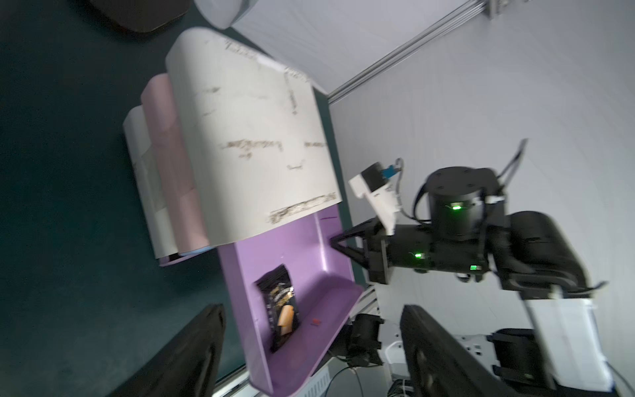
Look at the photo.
Question: Give me the fingertip distance to the black cookie packet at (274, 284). Report lengths in centimeters.
Answer: 19 centimetres

